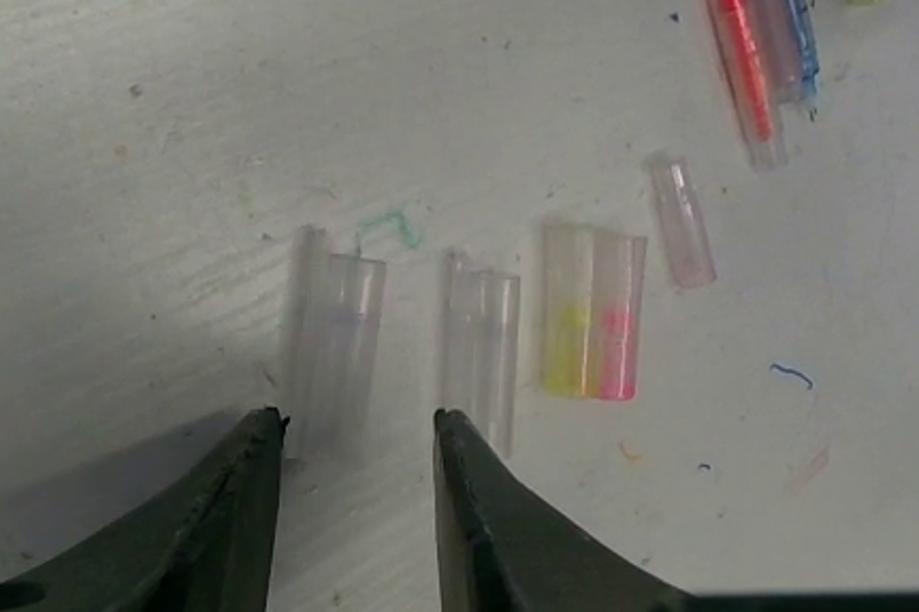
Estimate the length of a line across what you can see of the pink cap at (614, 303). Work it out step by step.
Real span ≈ 4.0 cm
Edge pixels: (608, 400), (620, 234)
Span in pixels = √((620 − 608)² + (400 − 234)²) = 166 px
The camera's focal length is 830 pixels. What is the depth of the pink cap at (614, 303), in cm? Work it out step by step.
Depth = focal length × real span ÷ span in pixels = 830 × 4.0 ÷ 166 = 20.0 cm
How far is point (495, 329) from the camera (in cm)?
18.4
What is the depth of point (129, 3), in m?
0.14
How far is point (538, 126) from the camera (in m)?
0.18
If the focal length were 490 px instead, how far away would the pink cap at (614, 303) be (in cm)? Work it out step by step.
Depth = focal length × real span ÷ span in pixels = 490 × 4.0 ÷ 166 = 11.8 cm
